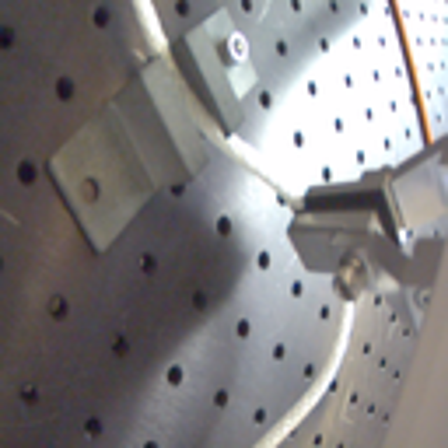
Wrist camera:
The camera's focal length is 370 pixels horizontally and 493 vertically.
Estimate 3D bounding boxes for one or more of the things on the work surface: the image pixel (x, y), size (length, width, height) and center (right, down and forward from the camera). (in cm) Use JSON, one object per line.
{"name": "metal bracket", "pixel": [145, 141], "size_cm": [3.6, 2.9, 2.9], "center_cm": [-3.1, -1.4, 11.1]}

